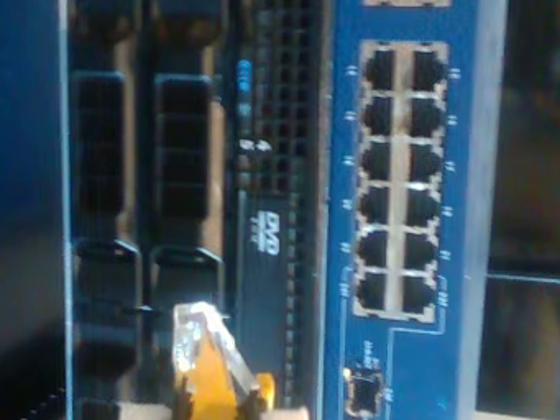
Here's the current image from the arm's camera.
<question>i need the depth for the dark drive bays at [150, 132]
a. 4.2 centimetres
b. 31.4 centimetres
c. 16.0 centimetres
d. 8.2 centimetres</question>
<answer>b</answer>
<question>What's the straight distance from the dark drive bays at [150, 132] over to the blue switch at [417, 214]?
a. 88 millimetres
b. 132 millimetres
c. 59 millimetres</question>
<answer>a</answer>
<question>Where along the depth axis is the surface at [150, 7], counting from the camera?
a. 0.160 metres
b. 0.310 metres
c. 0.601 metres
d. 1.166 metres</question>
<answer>b</answer>
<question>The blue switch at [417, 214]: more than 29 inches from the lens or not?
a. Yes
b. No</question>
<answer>b</answer>
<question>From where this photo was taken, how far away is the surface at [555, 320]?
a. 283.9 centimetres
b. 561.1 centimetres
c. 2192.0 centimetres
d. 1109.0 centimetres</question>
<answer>a</answer>
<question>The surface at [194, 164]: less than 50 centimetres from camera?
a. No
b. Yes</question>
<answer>b</answer>
